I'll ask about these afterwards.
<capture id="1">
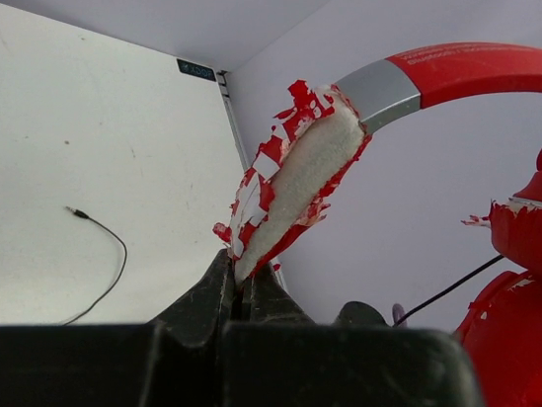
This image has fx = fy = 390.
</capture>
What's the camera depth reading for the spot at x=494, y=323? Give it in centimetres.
Approximately 15.8 cm.

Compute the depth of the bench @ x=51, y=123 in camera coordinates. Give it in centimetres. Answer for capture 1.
Somewhere near 56.3 cm.

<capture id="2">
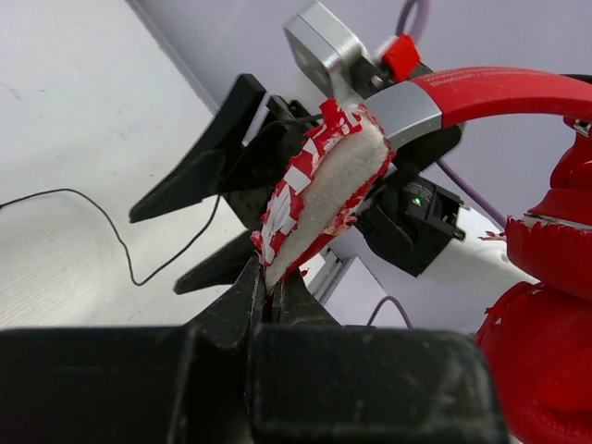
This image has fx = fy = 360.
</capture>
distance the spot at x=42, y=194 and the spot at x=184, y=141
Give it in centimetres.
Looks like 23.6 cm.

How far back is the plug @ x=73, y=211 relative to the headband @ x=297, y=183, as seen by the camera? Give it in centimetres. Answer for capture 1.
The plug @ x=73, y=211 sits 44.9 cm further back.

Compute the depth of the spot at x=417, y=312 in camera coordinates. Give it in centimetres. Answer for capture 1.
The spot at x=417, y=312 sits about 73.8 cm away.

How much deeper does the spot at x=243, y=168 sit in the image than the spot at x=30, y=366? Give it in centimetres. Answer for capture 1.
85.9 cm more distance.

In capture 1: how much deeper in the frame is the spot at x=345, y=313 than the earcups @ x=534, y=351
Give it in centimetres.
29.6 cm more distance.

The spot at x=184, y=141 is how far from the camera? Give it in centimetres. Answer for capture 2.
Roughly 60.2 cm from the viewpoint.

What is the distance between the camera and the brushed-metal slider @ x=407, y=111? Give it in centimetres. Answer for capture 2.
About 9.2 cm.

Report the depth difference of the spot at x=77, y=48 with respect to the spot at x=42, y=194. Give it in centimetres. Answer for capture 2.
About 10.9 cm further away.

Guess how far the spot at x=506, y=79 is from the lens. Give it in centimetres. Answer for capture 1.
Around 9.7 cm.

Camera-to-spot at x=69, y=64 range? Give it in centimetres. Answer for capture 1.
61.8 cm or so.

